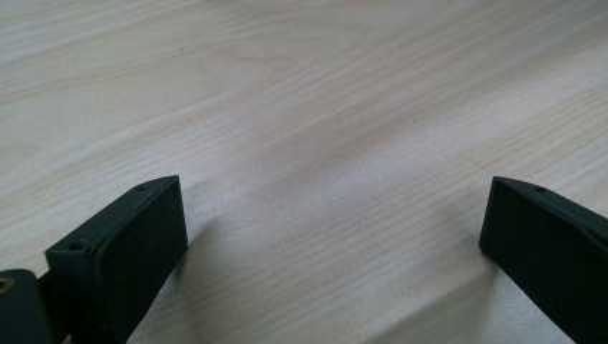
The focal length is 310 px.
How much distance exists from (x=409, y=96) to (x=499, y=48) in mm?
52

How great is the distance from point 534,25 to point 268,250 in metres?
0.158

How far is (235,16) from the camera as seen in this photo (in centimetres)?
15.2

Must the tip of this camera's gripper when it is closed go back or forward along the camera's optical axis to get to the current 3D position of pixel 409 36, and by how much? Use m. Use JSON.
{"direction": "forward", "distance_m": 0.030}

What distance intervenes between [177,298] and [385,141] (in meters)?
0.091

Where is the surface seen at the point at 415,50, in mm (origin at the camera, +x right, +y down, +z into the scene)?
(50, -55, 140)

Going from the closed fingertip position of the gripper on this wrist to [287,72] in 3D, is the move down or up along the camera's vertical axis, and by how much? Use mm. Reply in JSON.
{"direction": "up", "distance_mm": 51}

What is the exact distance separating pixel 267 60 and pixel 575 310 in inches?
5.15

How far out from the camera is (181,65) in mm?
139

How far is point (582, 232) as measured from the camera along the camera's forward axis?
0.062 metres

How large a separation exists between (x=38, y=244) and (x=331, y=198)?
10.3 centimetres

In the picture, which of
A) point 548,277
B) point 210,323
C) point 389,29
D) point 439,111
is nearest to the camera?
point 548,277

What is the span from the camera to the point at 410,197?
110 mm

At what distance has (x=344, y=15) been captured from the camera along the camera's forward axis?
0.494 feet

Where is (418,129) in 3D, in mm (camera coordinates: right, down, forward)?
(44, -17, 122)

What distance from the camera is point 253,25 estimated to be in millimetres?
149

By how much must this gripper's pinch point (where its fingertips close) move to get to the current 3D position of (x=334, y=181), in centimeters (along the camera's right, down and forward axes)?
(0.1, -0.4, 0.0)

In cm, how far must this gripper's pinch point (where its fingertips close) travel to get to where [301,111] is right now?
3.6

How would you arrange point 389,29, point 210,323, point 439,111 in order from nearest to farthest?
point 210,323 < point 439,111 < point 389,29

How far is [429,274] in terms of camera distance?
0.099 metres

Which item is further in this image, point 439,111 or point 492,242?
point 439,111

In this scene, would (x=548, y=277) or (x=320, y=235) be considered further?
(x=320, y=235)

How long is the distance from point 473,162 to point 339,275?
0.065m

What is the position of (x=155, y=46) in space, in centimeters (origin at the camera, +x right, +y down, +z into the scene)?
(-7.0, -5.9, 14.4)

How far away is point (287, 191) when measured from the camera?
4.43 inches

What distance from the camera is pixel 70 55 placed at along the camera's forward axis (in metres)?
0.144
